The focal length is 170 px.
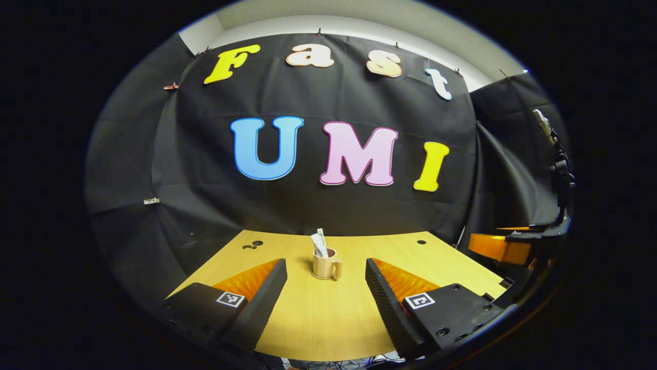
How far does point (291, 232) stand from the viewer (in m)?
0.810

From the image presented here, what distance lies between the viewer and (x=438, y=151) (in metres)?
0.738

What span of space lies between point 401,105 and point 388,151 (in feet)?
0.941

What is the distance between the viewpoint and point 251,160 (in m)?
0.652

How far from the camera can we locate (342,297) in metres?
0.376

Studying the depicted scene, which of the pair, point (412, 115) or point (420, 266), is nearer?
point (420, 266)

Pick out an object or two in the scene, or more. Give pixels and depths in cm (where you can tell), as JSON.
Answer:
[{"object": "side handle", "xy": [337, 269], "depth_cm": 45.5}, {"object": "pale wooden desktop", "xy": [328, 313], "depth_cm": 30.9}, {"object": "pale green toothbrush", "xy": [321, 234]}]

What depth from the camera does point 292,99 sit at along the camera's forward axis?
2.063 feet

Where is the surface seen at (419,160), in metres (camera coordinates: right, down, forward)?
(0.475, -0.175, 0.754)

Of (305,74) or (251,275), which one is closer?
(251,275)

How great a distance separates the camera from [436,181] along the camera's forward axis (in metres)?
0.792

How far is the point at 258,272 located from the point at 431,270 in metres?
0.649

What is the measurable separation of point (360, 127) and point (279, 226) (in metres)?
0.669

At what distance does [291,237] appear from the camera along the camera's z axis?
0.773 m

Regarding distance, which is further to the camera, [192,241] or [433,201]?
[433,201]

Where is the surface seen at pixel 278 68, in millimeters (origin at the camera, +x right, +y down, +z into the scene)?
(-242, -679, 577)

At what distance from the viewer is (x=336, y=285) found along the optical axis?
17.06 inches

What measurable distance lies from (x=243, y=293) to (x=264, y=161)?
66.2cm
